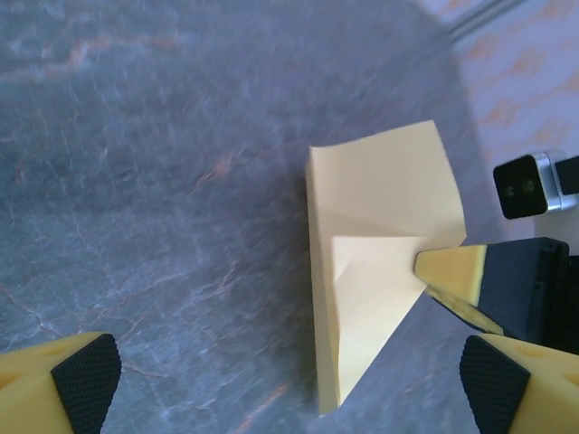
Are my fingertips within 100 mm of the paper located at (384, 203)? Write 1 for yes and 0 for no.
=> 0
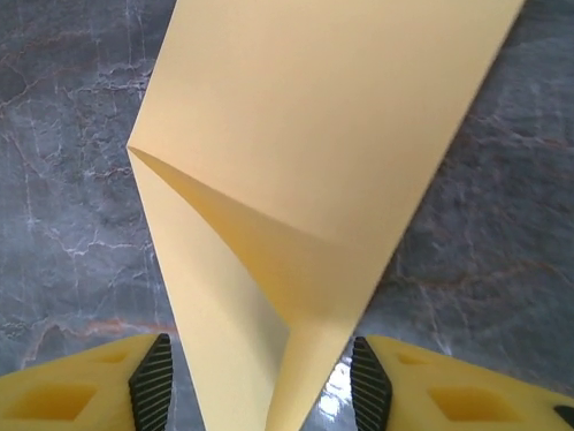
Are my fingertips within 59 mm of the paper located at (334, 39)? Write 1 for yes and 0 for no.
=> 0
